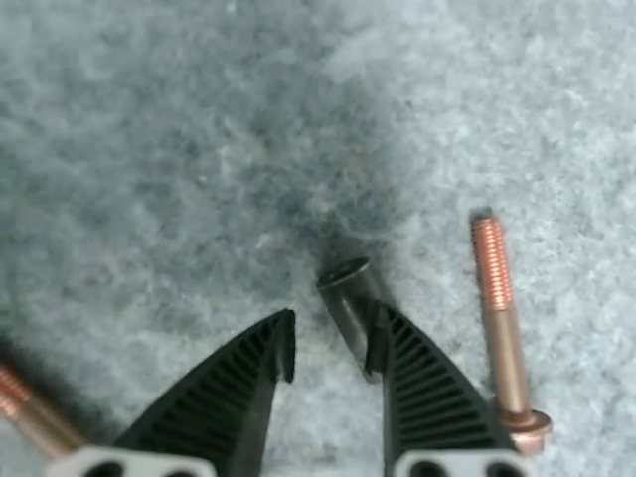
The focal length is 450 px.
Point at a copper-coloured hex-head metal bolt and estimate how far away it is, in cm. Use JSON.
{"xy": [529, 426], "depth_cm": 13.4}
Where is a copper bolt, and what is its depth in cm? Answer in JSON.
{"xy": [34, 417], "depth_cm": 11.2}
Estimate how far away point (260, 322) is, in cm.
11.6
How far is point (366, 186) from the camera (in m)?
0.130
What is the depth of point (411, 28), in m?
0.129
